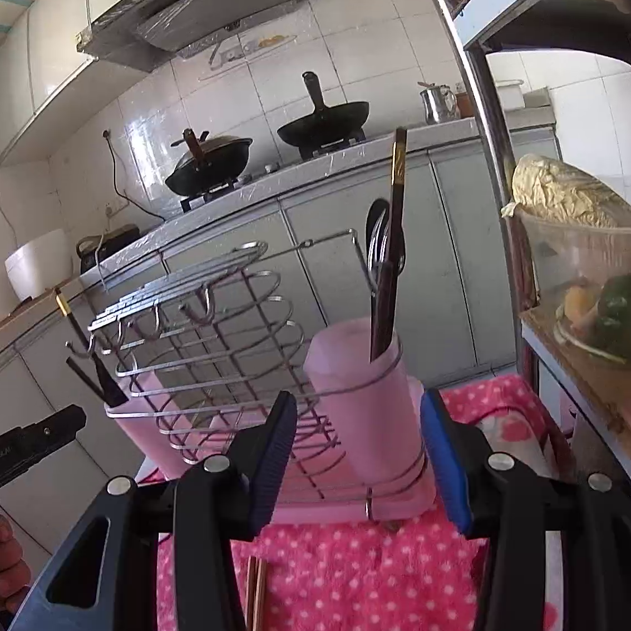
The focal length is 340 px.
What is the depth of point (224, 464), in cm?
7.4
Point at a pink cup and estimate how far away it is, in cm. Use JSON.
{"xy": [374, 420], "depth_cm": 20.7}
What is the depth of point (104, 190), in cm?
127.7
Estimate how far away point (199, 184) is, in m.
1.002
